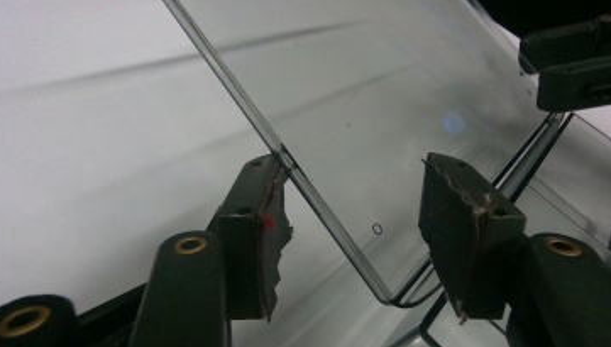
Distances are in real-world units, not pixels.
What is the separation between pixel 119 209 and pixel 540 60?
235 mm

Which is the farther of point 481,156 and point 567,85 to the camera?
point 481,156

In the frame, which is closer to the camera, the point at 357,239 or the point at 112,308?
the point at 112,308

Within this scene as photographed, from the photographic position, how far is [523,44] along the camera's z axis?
0.212 m

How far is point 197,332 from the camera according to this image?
0.168 feet

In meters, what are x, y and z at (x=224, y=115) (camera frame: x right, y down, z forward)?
(-0.038, -0.027, 0.176)

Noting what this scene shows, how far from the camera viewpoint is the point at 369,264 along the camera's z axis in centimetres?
14.6

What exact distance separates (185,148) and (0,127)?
64 millimetres

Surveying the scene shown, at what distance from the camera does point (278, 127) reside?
0.600ft

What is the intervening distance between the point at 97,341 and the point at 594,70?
217 mm

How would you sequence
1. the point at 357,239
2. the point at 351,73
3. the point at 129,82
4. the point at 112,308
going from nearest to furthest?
the point at 112,308
the point at 357,239
the point at 129,82
the point at 351,73

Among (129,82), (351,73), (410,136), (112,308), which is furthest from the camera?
(351,73)

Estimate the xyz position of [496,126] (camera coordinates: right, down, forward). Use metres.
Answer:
(0.136, -0.034, 0.255)

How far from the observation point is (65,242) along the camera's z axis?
118mm

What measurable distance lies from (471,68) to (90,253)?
298 millimetres

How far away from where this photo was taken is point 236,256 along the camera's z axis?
0.072 m

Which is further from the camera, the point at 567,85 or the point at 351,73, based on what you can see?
the point at 351,73

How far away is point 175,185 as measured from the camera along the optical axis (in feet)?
0.472

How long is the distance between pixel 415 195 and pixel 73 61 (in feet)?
0.565

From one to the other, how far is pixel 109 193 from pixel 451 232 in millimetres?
115

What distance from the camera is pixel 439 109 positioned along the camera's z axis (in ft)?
0.794

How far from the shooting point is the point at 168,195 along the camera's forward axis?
0.459ft

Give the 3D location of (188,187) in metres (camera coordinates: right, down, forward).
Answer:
(-0.045, 0.005, 0.145)
